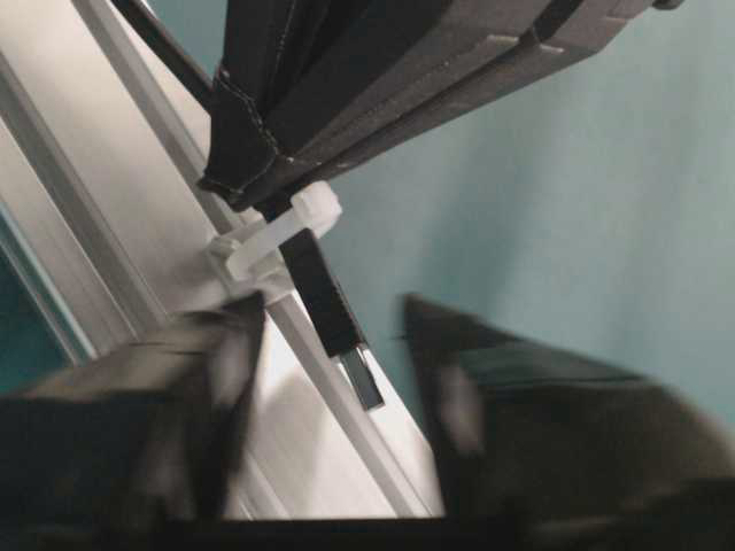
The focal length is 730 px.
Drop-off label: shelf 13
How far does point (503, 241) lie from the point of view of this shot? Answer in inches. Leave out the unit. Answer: 9.9
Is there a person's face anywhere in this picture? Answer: No, there is no face in view.
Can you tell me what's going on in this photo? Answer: A close-up from behind two blurry dark gripper fingers shows a white cable tie around a black strip beside a silvery metal rail, with folded black material above and a teal surface behind.
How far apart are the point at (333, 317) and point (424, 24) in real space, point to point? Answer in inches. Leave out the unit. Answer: 2.5
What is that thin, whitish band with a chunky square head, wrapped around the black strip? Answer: It looks like a plastic cable tie.
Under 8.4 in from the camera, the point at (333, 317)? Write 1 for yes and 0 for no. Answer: 1
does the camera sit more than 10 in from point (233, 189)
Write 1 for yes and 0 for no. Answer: 0
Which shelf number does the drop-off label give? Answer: The label gives shelf 13.
